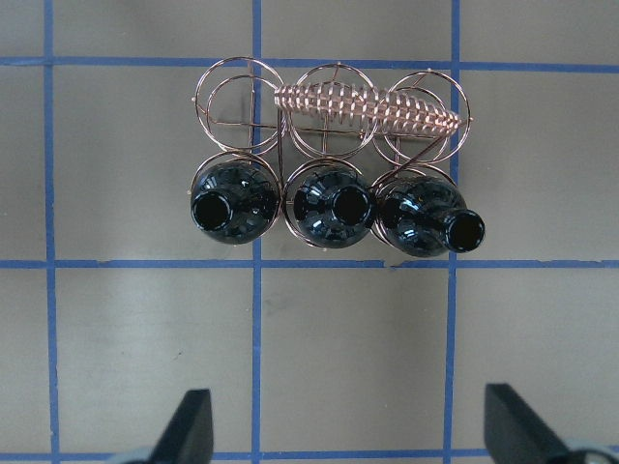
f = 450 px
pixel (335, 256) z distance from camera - 54 centimeters
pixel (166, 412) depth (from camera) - 54 centimeters
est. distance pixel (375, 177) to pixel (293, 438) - 34 centimeters
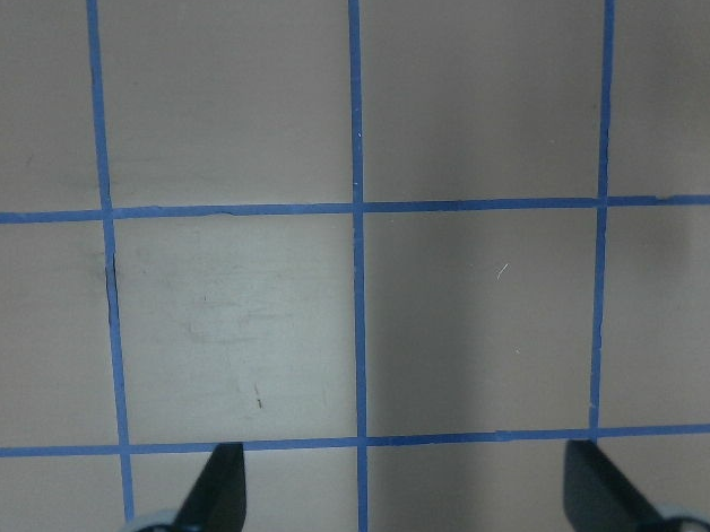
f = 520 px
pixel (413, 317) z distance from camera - 52 centimeters
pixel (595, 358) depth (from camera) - 53 centimeters
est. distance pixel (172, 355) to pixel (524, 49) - 45 centimeters
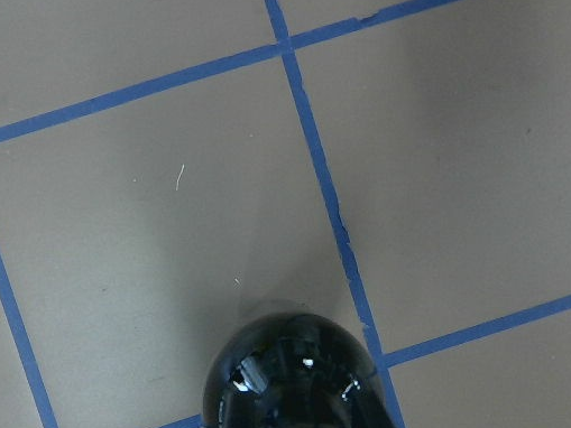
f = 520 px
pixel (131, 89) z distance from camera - 37 centimeters
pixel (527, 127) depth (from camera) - 39 centimeters
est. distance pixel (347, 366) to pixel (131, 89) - 26 centimeters
